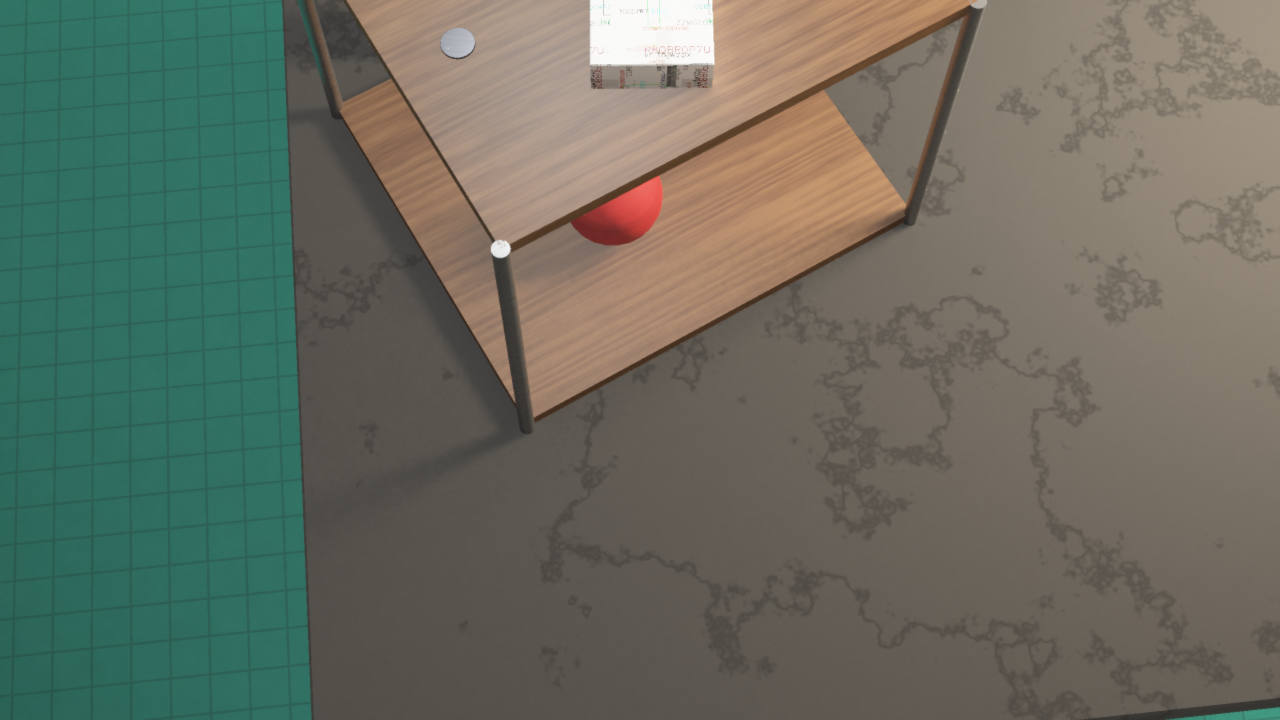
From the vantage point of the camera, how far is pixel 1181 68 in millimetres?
1514

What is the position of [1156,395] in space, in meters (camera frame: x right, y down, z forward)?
(0.394, 0.027, 1.404)

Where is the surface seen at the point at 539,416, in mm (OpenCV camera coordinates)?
(-76, 43, 1386)

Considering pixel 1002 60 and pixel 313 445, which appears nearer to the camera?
pixel 313 445

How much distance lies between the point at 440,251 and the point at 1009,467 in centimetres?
46.6

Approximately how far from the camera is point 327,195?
4.807ft

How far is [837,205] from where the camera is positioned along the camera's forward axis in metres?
1.45

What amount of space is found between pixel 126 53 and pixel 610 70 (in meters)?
1.59

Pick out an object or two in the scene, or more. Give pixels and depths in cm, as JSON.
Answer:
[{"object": "coin", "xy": [457, 43], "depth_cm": 115.6}]

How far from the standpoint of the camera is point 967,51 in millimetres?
1219

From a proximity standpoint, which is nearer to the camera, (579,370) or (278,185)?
(579,370)

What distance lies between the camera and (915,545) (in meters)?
1.36

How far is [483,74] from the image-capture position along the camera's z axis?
115.0 cm

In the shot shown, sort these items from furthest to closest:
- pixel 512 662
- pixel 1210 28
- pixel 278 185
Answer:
pixel 278 185, pixel 1210 28, pixel 512 662

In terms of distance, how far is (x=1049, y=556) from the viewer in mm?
1355

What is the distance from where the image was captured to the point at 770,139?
1472mm

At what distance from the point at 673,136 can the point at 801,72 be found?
9.3 cm
